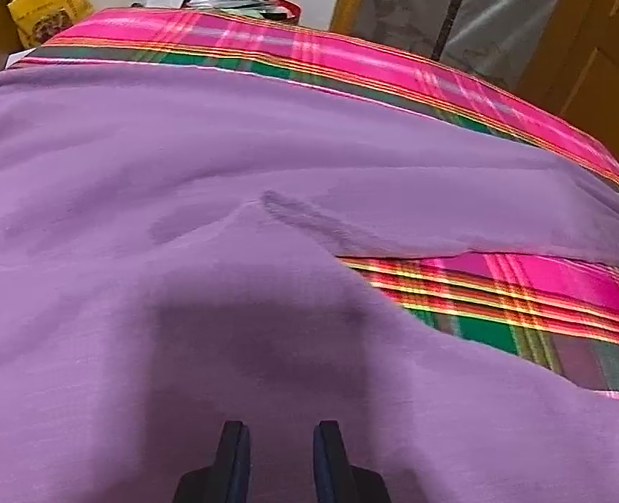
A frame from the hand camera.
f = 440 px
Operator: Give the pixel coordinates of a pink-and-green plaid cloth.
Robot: <537, 303>
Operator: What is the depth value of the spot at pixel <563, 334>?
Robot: 210 millimeters or so.
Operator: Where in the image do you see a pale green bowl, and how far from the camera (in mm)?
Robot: I'd need a view that shows the pale green bowl, and this one doesn't.
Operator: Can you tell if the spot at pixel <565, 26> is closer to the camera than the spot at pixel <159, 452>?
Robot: No.
